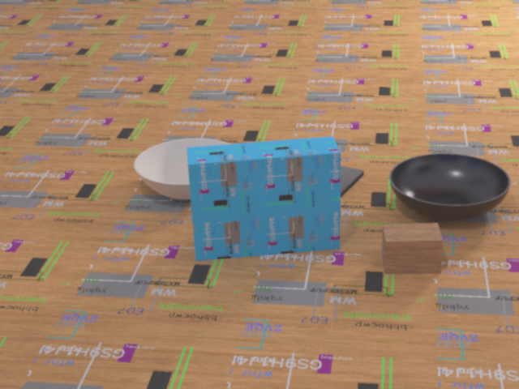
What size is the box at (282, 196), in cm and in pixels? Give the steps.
Physical size ~ 21.9 cm
Edges: (191, 204), (340, 192)
Size in the image = sqrt((340 - 191)**2 + (204 - 192)**2) = 149 px
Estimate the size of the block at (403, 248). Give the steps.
Physical size ~ 8.5 cm
Edges: (382, 249), (442, 248)
Size in the image = sqrt((442 - 382)**2 + (249 - 248)**2) = 60 px
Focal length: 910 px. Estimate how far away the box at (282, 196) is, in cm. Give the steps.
Depth = focal length * physical size / size in the image = 910 * 21.9 / 149 = 133.8 cm
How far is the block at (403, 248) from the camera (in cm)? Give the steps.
Depth = focal length * physical size / size in the image = 910 * 8.5 / 60 = 128.9 cm
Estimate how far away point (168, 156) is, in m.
1.630
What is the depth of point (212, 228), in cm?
134.2
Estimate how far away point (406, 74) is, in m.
2.056
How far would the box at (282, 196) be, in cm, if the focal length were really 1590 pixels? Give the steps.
Depth = focal length * physical size / size in the image = 1590 * 21.9 / 149 = 233.7 cm
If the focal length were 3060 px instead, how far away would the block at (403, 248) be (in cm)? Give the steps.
Depth = focal length * physical size / size in the image = 3060 * 8.5 / 60 = 433.5 cm
